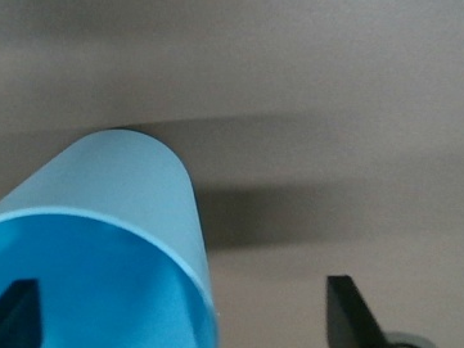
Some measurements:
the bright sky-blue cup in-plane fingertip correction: Left by 30 millimetres, down by 14 millimetres
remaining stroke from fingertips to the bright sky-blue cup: 17 millimetres
